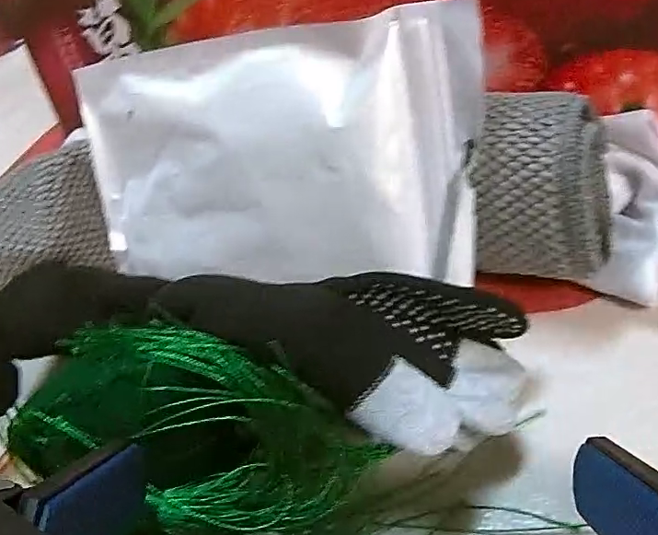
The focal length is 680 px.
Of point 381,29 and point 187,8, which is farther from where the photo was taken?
point 187,8

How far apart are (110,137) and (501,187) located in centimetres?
14.9

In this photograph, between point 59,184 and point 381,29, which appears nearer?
point 381,29

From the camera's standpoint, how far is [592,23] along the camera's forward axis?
0.212 metres

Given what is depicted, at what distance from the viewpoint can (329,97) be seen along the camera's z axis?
0.727ft

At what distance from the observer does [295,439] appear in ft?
0.544

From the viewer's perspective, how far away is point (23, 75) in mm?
604

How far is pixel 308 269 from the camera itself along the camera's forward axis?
0.785ft

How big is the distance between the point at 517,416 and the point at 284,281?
94 millimetres

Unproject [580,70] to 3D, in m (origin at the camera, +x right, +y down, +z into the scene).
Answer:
(0.088, -0.070, 0.225)

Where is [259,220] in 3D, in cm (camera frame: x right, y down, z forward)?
(-2.5, -1.7, 24.2)

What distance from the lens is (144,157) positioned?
0.254m

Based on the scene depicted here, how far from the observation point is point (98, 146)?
0.261m

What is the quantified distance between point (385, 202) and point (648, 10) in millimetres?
111

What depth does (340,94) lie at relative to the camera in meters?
0.221

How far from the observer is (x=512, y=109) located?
0.207 meters

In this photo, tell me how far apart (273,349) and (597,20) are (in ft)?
0.504

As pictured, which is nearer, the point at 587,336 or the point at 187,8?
the point at 587,336

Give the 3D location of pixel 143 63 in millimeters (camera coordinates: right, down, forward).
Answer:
(-70, -77, 245)

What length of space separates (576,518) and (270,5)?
8.23 inches

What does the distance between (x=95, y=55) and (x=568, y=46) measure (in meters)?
0.211
